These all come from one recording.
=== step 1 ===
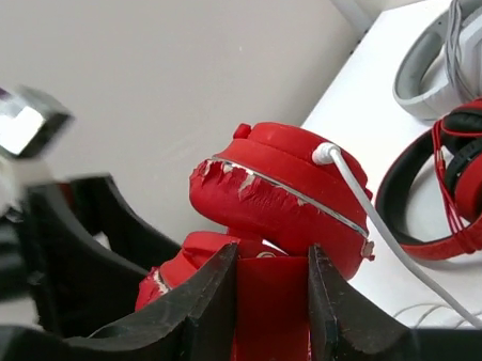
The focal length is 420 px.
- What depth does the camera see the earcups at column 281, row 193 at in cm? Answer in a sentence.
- From where the picture was taken, the earcups at column 281, row 193 is about 15.1 cm away.
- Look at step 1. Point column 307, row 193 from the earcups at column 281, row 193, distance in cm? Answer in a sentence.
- Taking depth into account, point column 307, row 193 and the earcups at column 281, row 193 are 1.0 cm apart.
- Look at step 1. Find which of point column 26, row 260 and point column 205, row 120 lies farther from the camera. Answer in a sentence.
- As for point column 26, row 260 and point column 205, row 120, the farther away is point column 205, row 120.
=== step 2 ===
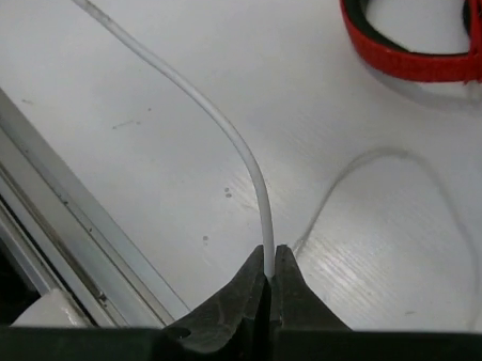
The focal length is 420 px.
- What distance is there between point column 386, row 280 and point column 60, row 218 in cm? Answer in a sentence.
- Point column 60, row 218 lies at a distance from point column 386, row 280 of about 28.2 cm.
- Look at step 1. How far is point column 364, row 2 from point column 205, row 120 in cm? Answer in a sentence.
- Going straight from point column 364, row 2 to point column 205, row 120 covers 41.4 cm.
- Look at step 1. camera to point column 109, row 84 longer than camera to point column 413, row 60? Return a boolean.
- True
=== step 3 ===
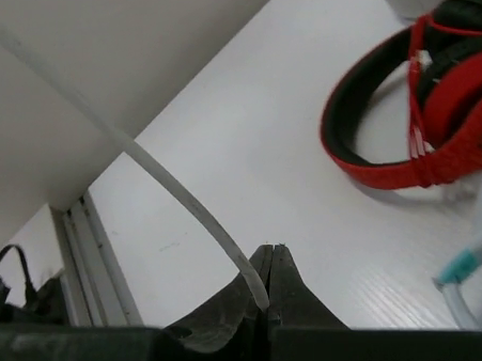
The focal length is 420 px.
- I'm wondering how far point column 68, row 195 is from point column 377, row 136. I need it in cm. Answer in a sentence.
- The actual distance between point column 377, row 136 and point column 68, row 195 is close to 54.7 cm.
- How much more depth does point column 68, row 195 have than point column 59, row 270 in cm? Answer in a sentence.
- Measured from the camera, point column 68, row 195 sits behind point column 59, row 270 by 16.1 cm.
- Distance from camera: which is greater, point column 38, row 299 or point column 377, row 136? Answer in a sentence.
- Comparing point column 377, row 136 and point column 38, row 299, the more distant object is point column 38, row 299.
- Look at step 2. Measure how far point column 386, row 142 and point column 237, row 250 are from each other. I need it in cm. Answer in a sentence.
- The Euclidean distance from point column 386, row 142 to point column 237, row 250 measures 14.2 cm.
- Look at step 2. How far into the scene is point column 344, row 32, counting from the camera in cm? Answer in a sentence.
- The range from the camera to point column 344, row 32 is 36.8 cm.
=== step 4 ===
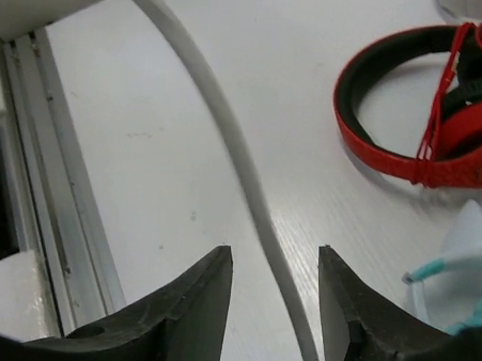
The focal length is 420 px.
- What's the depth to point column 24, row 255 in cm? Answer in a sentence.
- Point column 24, row 255 sits 40.9 cm from the camera.
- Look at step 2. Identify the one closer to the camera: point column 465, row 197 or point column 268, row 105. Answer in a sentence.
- Between point column 268, row 105 and point column 465, row 197, the nearer to the camera turns out to be point column 465, row 197.
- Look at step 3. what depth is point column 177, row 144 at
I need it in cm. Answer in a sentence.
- From the lens, point column 177, row 144 is about 59.4 cm away.
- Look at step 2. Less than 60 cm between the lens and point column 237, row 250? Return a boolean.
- True
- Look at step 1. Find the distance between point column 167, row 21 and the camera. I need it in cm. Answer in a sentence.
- Along the camera's viewing axis, point column 167, row 21 is 76.2 cm out.
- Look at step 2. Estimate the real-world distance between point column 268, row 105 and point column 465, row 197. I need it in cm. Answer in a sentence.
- The real-world distance between point column 268, row 105 and point column 465, row 197 is approximately 17.4 cm.
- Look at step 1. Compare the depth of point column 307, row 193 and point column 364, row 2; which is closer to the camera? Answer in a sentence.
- Between point column 307, row 193 and point column 364, row 2, the one more in the foreground is point column 307, row 193.
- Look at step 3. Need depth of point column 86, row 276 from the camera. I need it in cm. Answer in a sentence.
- The z-distance from the camera to point column 86, row 276 is 55.3 cm.
